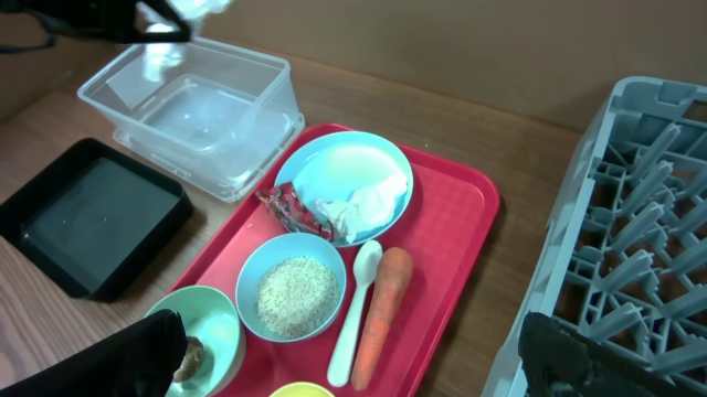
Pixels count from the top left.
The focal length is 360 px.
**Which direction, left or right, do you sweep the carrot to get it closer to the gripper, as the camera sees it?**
left

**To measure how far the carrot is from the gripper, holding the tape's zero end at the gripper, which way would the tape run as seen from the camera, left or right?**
right

